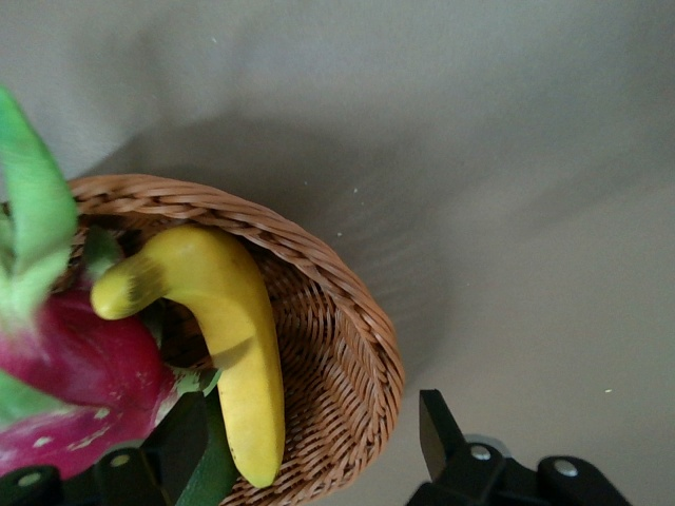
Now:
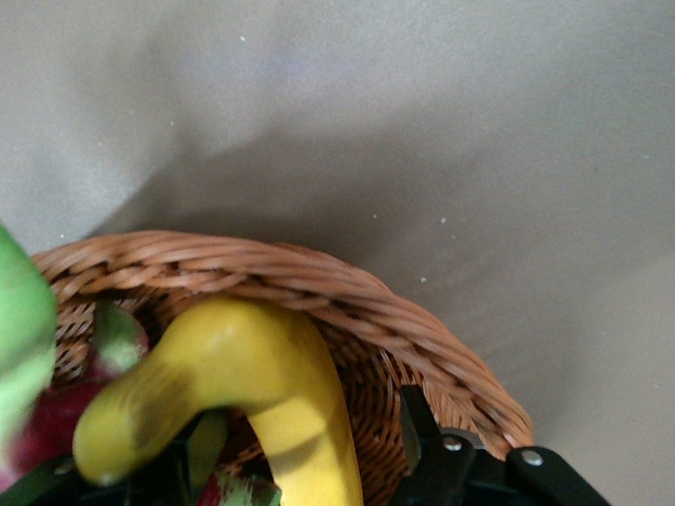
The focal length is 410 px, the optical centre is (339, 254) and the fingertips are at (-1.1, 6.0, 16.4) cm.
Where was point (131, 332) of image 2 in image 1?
[113, 252]
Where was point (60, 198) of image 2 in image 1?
[55, 146]
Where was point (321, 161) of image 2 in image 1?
[267, 138]
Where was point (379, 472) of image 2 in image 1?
[299, 385]
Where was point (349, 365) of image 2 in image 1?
[280, 295]
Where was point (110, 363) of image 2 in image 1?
[94, 275]
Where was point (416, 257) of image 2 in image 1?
[335, 217]
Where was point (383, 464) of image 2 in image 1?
[303, 379]
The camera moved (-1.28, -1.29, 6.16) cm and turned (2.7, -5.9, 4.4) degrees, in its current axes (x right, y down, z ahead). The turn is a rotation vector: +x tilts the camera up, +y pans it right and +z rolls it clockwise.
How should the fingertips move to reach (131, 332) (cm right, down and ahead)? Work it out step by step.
Same point in image 1: (113, 252)
Lens distortion: small
Without the rotation = (113, 252) rotated by (-2.7, 5.9, -4.4) degrees = (166, 286)
Shift in y = 286 − 332 = -46 px
Pixels from centre = 286 − 254 = 32 px
Depth = (focal length × move down − pixels from centre × move ahead) / shift = (410 × (-1.29) − 32 × 6.16) / (-46) = (-528.9 − 197.12) / (-46) = -726.02 / (-46) = 15.8 cm
Right of the camera = (x − centre x) × depth / focal length = (131 − 339) × 15.8 / 410 = -8.0 cm
Down from the camera = (y − centre y) × depth / focal length = (332 − 254) × 15.8 / 410 = 3.0 cm
Offset = (right, down, depth) − fingertips = (-8.0, 3.0, 15.8) − (-1.1, 6.0, 16.4) = (-6.9, -3.0, -0.6) cm
Between the fingers? no
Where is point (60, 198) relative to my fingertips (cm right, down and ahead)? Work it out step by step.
Same point in image 1: (55, 146)
Lens distortion: small
Without the rotation = (55, 146) rotated by (-2.7, 5.9, -4.4) degrees = (110, 191)
Shift in x = 110 − 60 = 50 px
Pixels from centre = 110 − 339 = -229 px
Depth = (focal length × move right − pixels from centre × move ahead) / shift = (410 × (-1.28) − (-229) × 6.16) / 50 = (-524.8 − (-1410.64)) / 50 = 885.84 / 50 = 17.7 cm
Right of the camera ≈ -12.2 cm
Down from the camera ≈ -2.5 cm
Offset = (right, down, depth) − fingertips = (-12.2, -2.5, 17.7) − (-1.1, 6.0, 16.4) = (-11.1, -8.5, 1.3) cm
Between the fingers? no
